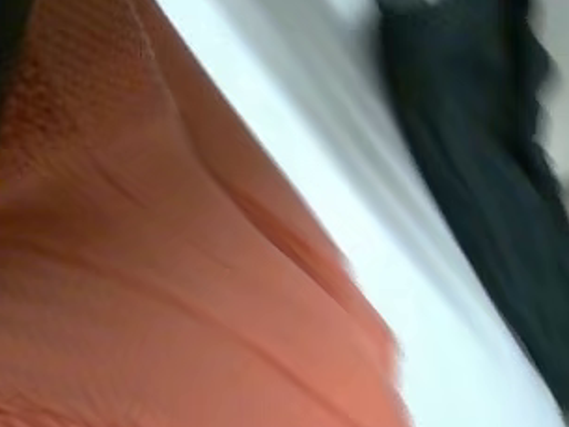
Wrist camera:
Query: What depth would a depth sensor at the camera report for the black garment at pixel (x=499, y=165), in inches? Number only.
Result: 21.1
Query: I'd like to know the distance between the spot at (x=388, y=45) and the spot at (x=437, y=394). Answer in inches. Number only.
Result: 7.4
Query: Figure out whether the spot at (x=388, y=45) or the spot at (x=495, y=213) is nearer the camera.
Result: spot at (x=388, y=45)
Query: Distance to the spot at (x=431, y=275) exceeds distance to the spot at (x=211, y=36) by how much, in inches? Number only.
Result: 4.1
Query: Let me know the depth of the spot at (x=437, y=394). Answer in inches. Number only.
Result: 12.9
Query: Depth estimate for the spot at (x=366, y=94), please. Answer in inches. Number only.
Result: 14.9
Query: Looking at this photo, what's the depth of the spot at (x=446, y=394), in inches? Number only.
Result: 13.2
